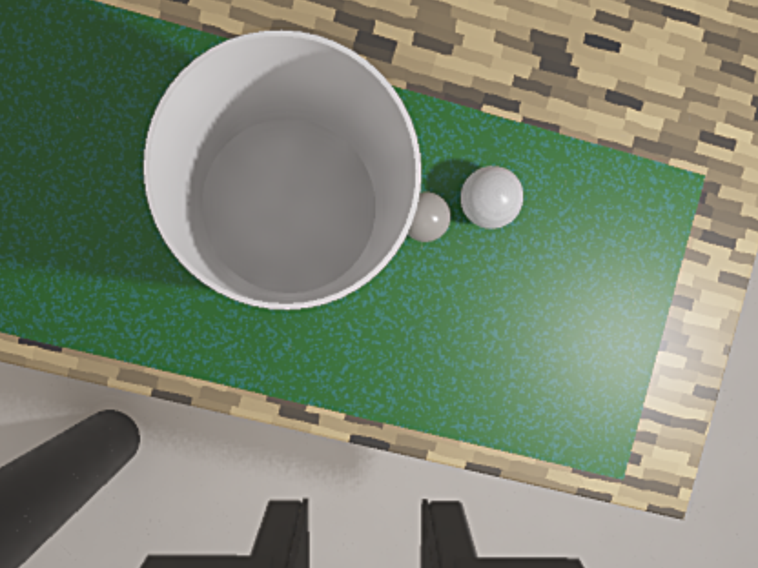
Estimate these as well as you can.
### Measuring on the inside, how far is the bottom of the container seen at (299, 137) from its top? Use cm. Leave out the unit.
14.7

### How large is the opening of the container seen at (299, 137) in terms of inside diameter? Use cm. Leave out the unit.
13.3

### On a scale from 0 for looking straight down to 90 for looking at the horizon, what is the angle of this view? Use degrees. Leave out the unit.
6

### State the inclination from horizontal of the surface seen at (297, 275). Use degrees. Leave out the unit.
0

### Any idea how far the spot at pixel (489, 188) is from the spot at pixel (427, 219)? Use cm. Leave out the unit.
4.6

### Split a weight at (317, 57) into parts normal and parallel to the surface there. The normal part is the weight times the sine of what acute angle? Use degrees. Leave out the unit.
1

